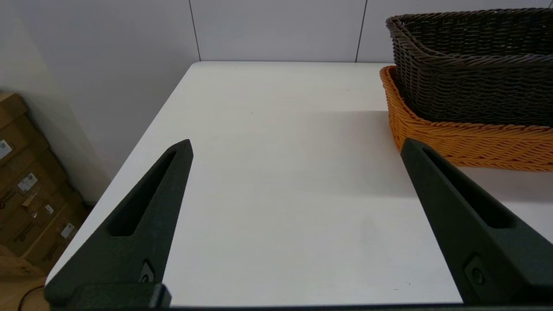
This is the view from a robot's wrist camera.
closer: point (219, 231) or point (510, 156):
point (219, 231)
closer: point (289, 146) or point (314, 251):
point (314, 251)
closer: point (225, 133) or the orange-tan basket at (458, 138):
orange-tan basket at (458, 138)
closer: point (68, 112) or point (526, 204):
point (526, 204)
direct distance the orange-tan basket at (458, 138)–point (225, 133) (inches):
13.7
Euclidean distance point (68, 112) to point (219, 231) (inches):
35.8
